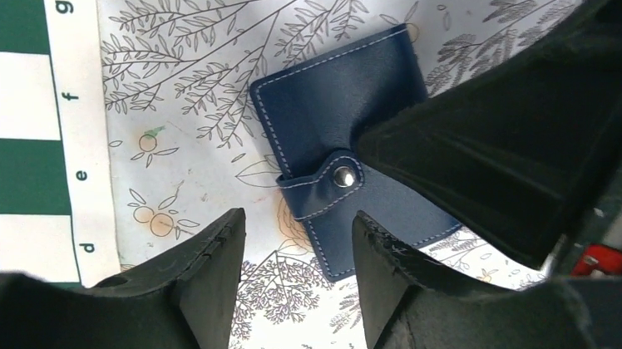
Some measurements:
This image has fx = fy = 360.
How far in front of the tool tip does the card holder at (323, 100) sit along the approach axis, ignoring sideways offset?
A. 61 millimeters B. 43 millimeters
B.
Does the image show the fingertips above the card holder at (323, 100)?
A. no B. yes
A.
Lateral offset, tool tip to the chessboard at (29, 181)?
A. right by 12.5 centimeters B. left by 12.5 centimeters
B.
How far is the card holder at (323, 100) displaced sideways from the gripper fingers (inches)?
right by 0.4 inches
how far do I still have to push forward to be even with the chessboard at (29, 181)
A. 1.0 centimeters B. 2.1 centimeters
B.
